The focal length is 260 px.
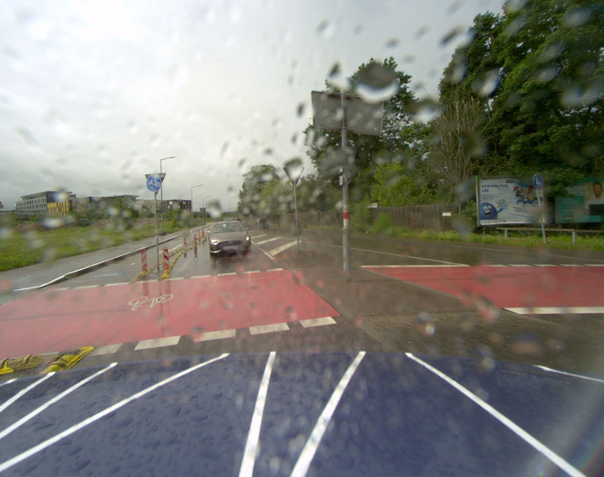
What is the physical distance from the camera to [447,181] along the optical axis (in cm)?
1707

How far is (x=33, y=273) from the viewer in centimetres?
827

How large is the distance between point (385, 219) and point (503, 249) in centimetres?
909

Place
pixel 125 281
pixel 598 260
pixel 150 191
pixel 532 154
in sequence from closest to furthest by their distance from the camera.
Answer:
pixel 125 281 < pixel 150 191 < pixel 598 260 < pixel 532 154

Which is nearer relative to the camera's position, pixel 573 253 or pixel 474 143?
pixel 573 253

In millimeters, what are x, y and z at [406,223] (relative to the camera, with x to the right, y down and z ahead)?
(6995, -1078, 19144)

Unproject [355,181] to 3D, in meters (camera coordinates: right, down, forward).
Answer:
(7.27, -8.16, 37.88)

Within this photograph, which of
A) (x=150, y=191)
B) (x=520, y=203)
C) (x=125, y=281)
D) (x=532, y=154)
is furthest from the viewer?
(x=520, y=203)

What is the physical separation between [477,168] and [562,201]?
5.02 metres

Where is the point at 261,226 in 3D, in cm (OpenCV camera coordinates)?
(-581, -173, 3638)

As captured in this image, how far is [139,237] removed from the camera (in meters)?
19.7

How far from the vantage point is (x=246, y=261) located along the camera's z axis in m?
9.94

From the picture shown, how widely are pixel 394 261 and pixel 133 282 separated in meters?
8.36

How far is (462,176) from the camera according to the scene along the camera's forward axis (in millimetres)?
16559

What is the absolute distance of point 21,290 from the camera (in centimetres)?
654

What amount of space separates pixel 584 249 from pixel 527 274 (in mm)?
5402

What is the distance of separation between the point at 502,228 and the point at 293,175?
1327cm

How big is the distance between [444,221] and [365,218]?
676 centimetres

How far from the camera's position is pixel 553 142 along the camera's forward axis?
44.3ft

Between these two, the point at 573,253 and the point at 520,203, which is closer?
the point at 573,253

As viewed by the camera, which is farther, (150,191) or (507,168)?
(507,168)

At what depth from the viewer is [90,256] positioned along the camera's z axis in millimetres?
11964

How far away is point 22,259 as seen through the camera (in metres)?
9.53
